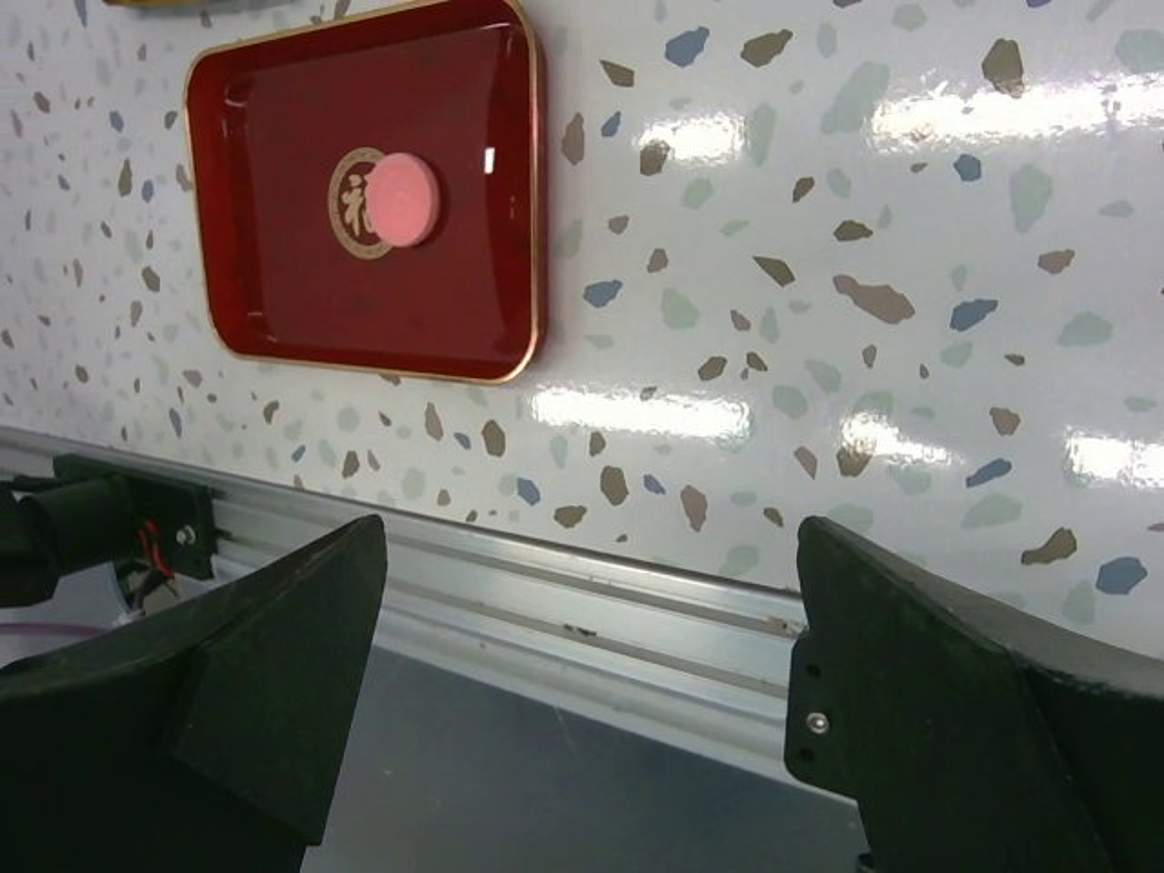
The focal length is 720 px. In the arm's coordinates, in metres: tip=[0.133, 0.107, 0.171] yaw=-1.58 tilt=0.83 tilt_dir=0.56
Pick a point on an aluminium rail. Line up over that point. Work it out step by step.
Aluminium rail: pixel (601, 564)
Spot straight below the gripper: (798, 420)
Error right in the image ≈ -0.091 m
Error up in the image ≈ -0.079 m
Image right, in the arm's axes = (cos(yaw), sin(yaw)) = (cos(-1.58), sin(-1.58)) = (-0.009, -1.000)
Image up, in the arm's axes = (-sin(yaw), cos(yaw)) = (1.000, -0.009)
Move = error right × image right + error up × image up = -0.091 × (-0.009, -1.000) + (-0.079) × (1.000, -0.009) = (-0.078, 0.092) m
New position = tip + move = (0.133, 0.107) + (-0.078, 0.092) = (0.055, 0.199) m
Distance to move = √((-0.078)² + 0.092²) = 0.121 m
Lined up already (within 0.02 m)? 0.121 ≥ 0.02, so no
